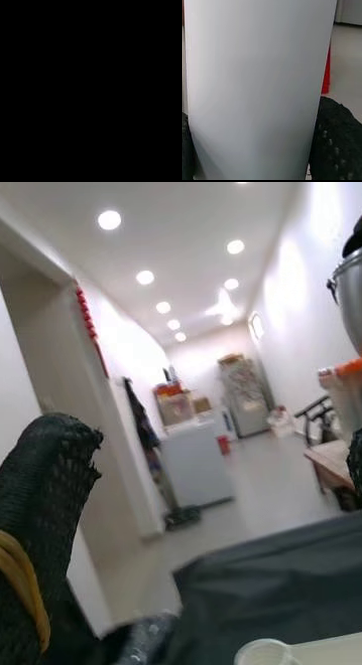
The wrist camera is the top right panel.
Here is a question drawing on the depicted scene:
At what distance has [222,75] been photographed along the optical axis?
69 mm

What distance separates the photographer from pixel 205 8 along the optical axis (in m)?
0.066

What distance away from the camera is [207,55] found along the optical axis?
0.070m

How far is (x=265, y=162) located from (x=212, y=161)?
1.3 centimetres

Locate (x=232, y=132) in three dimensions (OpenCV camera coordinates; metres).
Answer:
(-0.009, 0.010, 0.074)

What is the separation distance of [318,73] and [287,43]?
0.013 m

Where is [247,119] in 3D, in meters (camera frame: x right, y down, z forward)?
(-0.005, 0.007, 0.072)

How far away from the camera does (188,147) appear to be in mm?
82

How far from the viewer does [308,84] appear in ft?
0.242

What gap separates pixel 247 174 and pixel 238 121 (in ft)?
0.050

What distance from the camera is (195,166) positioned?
8.7 centimetres

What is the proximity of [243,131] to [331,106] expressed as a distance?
27 mm

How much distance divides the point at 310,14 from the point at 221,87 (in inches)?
0.96

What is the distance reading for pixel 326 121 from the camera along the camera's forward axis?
83 millimetres

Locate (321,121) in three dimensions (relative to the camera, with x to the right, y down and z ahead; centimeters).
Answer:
(1.3, 0.8, 8.5)

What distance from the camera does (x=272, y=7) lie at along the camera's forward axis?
63mm

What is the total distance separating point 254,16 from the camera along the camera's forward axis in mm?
63
